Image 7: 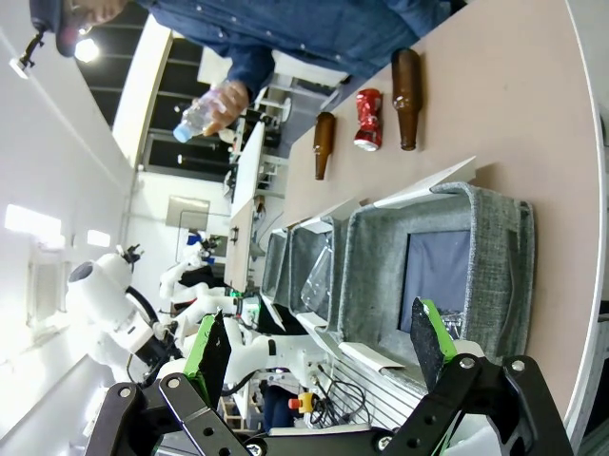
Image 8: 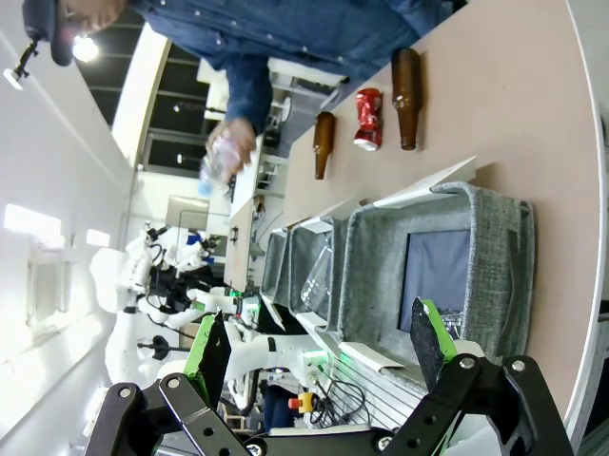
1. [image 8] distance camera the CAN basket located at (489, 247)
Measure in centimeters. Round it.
30 centimetres
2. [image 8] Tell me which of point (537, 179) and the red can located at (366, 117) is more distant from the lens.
the red can located at (366, 117)
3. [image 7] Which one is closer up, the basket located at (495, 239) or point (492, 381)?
point (492, 381)
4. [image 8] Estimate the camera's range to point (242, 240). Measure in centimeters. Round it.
237 centimetres
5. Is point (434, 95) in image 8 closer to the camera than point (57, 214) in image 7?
yep
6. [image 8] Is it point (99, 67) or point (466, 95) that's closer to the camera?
point (466, 95)
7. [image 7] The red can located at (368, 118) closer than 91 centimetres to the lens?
yep
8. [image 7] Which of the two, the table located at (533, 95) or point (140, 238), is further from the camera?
point (140, 238)
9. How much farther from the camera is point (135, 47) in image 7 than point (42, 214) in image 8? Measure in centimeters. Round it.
212 centimetres
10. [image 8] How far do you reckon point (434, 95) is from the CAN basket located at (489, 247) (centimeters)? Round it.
34 centimetres
